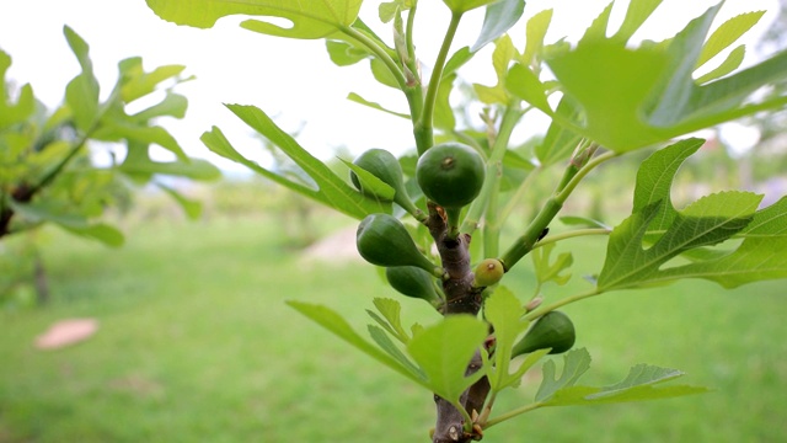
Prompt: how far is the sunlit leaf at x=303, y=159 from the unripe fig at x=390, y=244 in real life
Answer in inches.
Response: Close to 2.6 in.

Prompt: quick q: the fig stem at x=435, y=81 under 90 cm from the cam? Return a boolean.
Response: True

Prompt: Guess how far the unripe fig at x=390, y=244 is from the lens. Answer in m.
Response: 0.403 m or so.

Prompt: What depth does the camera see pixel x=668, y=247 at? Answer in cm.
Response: Close to 41.6 cm.

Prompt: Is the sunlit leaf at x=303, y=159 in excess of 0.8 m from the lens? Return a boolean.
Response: False

